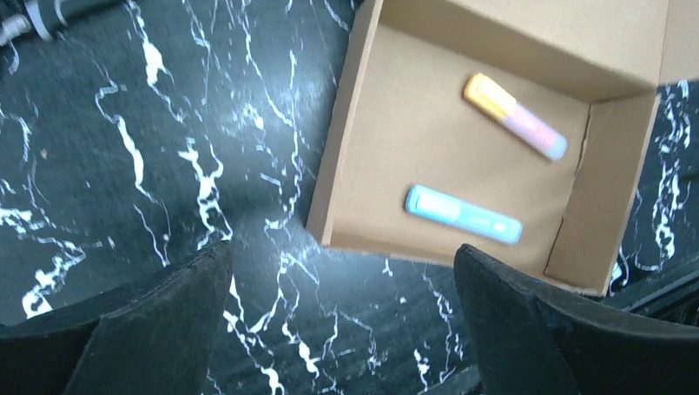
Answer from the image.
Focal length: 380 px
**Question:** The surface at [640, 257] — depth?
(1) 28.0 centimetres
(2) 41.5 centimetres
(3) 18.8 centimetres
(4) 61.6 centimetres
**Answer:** (2) 41.5 centimetres

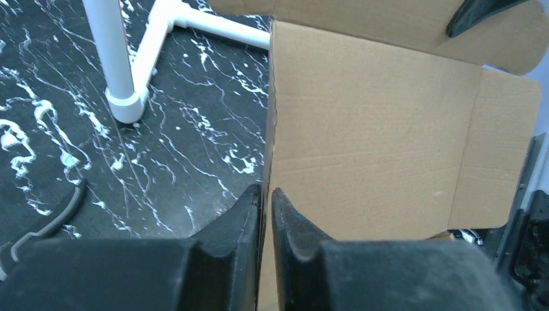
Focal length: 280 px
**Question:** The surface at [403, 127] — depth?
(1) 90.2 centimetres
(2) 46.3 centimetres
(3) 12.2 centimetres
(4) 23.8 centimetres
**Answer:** (4) 23.8 centimetres

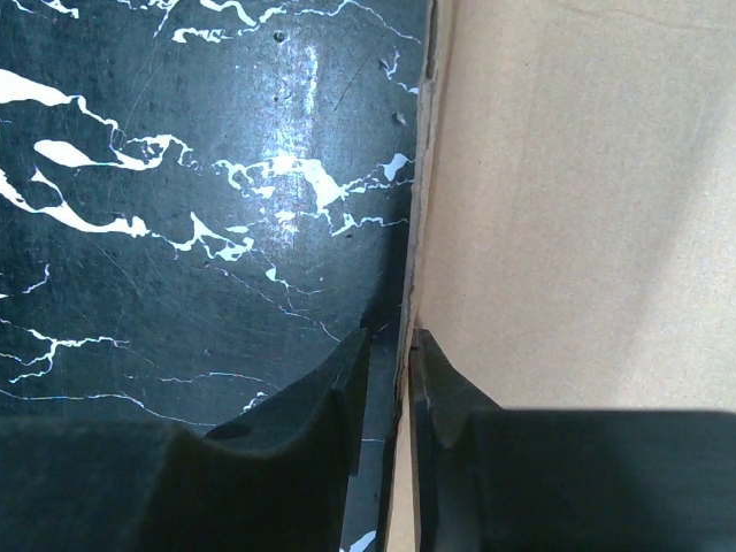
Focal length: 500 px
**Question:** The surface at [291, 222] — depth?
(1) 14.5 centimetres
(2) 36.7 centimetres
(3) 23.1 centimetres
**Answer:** (1) 14.5 centimetres

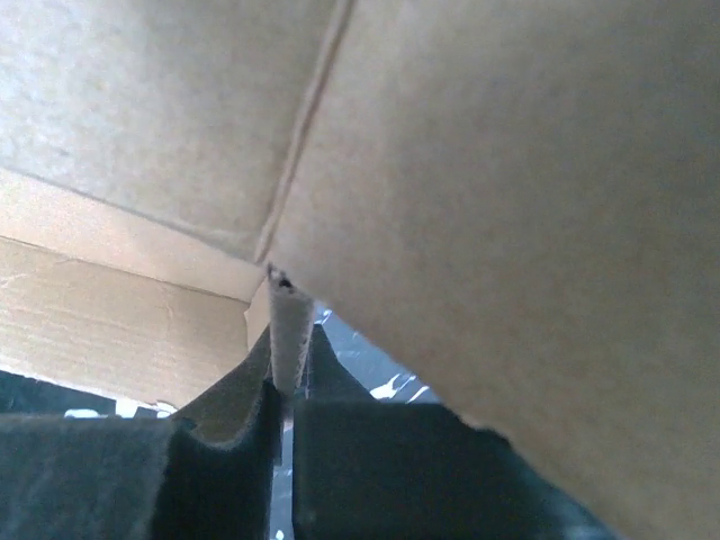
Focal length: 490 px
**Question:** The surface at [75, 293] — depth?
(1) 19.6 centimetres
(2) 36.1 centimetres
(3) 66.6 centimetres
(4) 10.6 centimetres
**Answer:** (1) 19.6 centimetres

